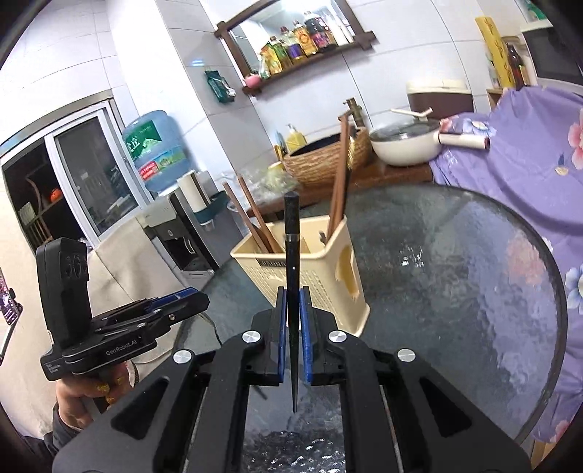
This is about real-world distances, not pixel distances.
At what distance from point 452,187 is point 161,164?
111.6 cm

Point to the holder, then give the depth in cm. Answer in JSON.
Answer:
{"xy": [321, 284], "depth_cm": 22.9}

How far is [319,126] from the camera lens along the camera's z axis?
3.657 feet

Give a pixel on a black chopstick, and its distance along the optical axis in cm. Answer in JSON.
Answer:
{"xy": [292, 247], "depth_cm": 11.0}

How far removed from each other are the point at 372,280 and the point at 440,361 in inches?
7.31

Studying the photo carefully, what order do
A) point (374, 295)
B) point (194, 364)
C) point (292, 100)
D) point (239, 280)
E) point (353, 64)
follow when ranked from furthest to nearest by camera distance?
point (292, 100) > point (353, 64) > point (239, 280) > point (374, 295) > point (194, 364)

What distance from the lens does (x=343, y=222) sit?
234mm

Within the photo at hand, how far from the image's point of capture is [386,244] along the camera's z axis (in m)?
0.418

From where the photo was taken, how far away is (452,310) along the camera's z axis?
0.232m

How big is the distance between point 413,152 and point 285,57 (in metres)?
0.798

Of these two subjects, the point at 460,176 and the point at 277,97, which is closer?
the point at 460,176

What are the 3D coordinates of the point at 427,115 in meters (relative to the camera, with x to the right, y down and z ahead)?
(0.523, -0.457, 0.653)

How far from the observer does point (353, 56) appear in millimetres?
814

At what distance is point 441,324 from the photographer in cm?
22.6

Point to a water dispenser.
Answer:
(157, 153)

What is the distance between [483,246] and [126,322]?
48.7cm

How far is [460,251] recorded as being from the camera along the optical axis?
30.5cm

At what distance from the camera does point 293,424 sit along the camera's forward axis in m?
0.197

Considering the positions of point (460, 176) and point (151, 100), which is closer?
point (460, 176)

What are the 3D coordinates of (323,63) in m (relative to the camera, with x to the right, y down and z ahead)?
(0.165, -0.875, 0.892)
